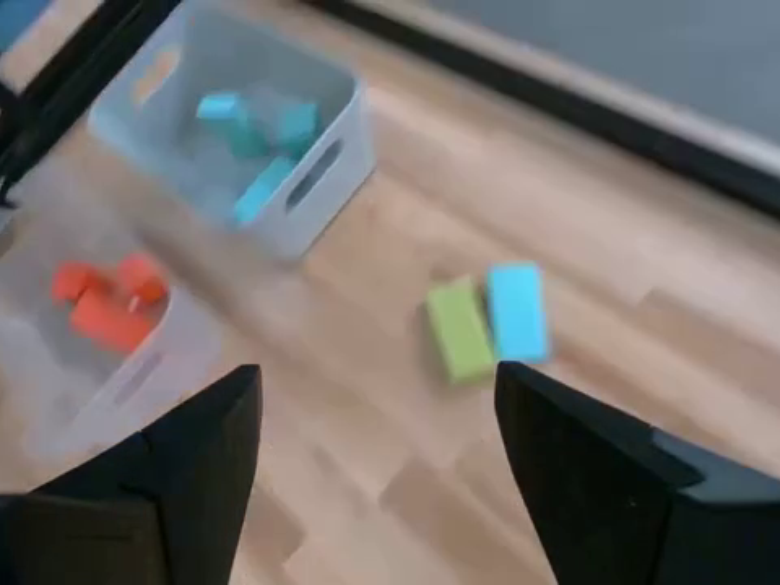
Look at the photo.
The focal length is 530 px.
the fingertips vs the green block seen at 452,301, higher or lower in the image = lower
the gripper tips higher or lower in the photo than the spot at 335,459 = higher
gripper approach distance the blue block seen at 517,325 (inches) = 7.7
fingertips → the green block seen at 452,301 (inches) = 9.3
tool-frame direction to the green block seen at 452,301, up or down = down
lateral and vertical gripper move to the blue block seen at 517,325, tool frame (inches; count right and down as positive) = (3.9, 2.9)
